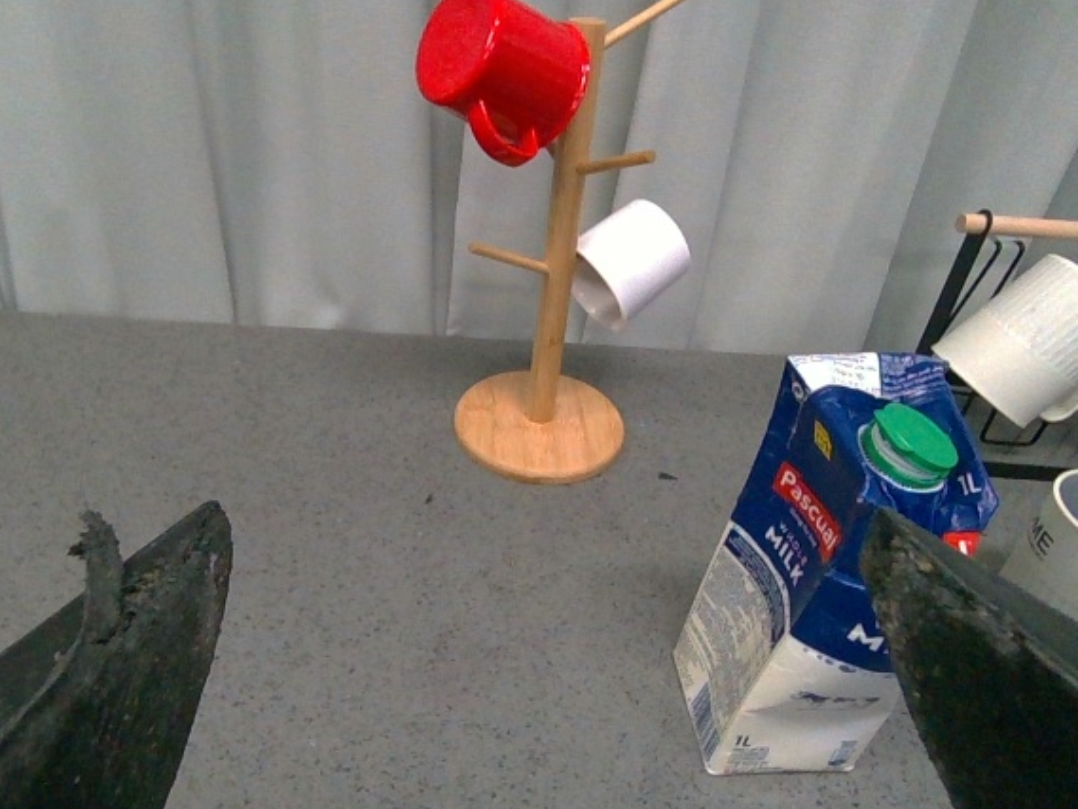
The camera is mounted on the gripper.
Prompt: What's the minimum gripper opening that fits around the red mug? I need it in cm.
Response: ~9.3 cm

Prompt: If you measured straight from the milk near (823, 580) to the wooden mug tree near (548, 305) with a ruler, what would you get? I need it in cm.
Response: ~27.8 cm

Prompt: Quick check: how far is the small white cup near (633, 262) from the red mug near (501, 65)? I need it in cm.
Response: ~17.0 cm

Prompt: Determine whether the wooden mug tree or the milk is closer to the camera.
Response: the milk

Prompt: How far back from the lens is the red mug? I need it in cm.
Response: ~37.6 cm

